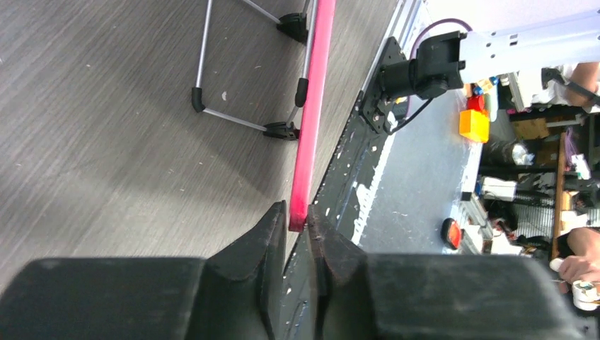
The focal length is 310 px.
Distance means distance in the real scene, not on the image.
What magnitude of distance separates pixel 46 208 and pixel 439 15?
0.85m

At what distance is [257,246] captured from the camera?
3.56 inches

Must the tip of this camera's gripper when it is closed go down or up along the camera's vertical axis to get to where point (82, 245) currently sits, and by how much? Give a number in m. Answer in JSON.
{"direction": "down", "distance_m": 0.044}

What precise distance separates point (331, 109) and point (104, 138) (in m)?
0.32

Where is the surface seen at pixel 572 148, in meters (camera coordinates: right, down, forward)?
(2.219, -0.193, 2.457)

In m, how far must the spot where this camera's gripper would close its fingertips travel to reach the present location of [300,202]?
0.02

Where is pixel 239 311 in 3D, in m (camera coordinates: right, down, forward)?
(-0.012, 0.028, 0.061)

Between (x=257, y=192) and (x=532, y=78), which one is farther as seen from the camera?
(x=532, y=78)

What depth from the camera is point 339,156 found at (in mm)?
493

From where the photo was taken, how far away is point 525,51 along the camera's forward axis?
0.40 m

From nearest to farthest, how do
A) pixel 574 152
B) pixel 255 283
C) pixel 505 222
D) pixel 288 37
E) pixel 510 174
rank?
pixel 255 283
pixel 288 37
pixel 574 152
pixel 510 174
pixel 505 222

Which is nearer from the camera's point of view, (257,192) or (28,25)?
(28,25)

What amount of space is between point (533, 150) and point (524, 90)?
3508 mm

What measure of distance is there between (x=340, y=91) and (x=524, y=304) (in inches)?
19.26

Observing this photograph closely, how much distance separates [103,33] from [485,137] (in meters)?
0.96

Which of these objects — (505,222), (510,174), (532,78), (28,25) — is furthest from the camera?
(505,222)

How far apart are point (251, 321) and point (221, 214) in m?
0.28

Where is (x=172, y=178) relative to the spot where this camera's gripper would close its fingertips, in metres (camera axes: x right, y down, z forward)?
(-0.127, -0.012, 0.159)

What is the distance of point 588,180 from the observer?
2.45 m

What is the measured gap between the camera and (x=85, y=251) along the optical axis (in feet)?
0.84

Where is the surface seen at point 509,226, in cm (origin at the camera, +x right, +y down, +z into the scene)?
(233.7, 60.2, 336.8)

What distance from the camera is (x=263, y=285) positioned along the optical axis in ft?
0.30

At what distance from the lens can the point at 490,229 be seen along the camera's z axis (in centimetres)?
94.1

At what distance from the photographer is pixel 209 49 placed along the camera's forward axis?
1.112 ft

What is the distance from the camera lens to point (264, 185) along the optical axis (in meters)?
0.39

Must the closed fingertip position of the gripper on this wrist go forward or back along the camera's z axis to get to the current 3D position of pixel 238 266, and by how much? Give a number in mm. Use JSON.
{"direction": "back", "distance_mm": 78}

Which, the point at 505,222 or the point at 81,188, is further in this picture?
the point at 505,222
